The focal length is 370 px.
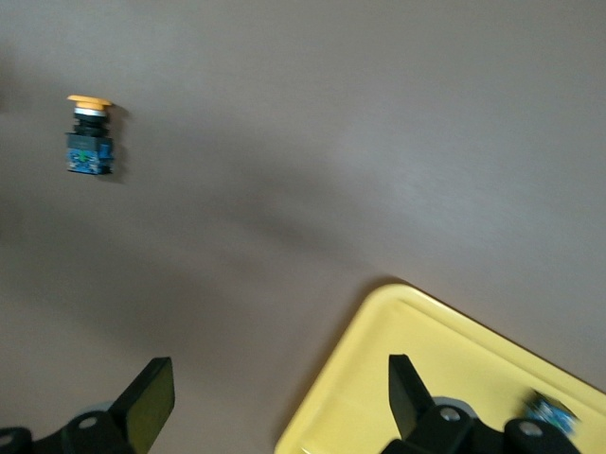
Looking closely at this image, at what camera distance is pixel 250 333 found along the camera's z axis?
413 mm

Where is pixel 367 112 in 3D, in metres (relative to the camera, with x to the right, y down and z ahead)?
(0.062, -0.116, 0.364)

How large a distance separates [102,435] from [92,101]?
14.42 inches

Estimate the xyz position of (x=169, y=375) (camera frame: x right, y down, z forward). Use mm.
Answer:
(-54, 59, 145)

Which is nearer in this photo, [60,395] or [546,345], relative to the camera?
[546,345]

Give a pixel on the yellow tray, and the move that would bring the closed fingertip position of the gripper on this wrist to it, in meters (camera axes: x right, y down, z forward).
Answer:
(445,351), offset (0.159, 0.070, 0.222)

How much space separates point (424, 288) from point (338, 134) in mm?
181

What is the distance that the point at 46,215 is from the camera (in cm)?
42.7

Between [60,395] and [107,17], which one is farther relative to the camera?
[60,395]

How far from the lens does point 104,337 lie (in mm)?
439

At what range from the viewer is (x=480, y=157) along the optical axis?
35.6 cm

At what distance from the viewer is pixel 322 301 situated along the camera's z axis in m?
0.40

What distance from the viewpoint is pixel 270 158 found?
0.38m

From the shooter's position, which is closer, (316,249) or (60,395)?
(316,249)

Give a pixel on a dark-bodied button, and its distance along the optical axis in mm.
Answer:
(547, 411), 356 mm

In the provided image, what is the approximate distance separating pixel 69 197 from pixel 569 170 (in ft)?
1.74

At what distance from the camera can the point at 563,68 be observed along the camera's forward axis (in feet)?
1.10

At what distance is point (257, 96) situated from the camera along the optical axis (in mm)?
376

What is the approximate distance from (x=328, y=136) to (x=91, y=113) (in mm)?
244
